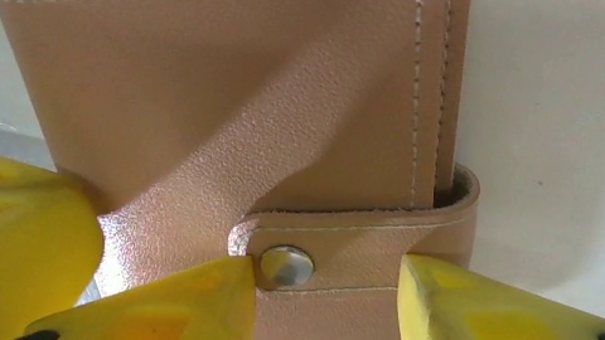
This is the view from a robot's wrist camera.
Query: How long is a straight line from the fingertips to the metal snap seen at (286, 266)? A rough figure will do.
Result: I estimate 1 centimeter.
